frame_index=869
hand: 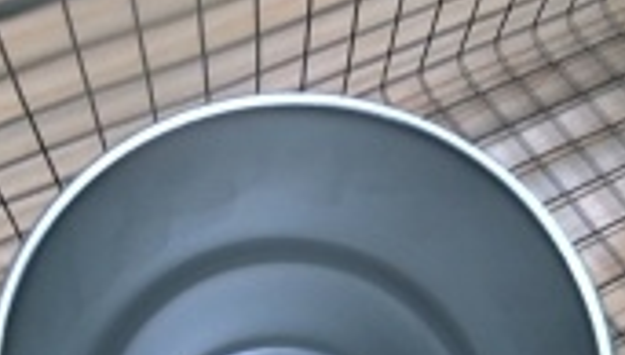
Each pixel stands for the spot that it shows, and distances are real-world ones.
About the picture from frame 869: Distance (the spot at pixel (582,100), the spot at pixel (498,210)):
12.5 cm
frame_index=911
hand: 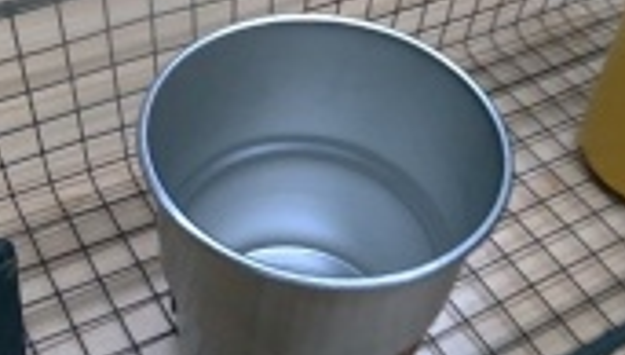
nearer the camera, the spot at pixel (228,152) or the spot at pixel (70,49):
the spot at pixel (228,152)
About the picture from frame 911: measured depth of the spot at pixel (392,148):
21.1 cm
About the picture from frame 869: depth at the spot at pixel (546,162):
21.9 cm
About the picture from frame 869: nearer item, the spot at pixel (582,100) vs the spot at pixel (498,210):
the spot at pixel (498,210)
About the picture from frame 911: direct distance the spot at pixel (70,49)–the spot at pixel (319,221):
13.1 cm
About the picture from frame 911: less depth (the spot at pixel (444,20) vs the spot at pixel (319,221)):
the spot at pixel (319,221)
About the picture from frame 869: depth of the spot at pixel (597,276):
20.1 cm
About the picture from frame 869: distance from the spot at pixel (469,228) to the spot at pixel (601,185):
10.5 cm
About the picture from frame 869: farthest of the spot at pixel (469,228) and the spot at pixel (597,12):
the spot at pixel (597,12)
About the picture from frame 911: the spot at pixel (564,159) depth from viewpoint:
29.0 cm
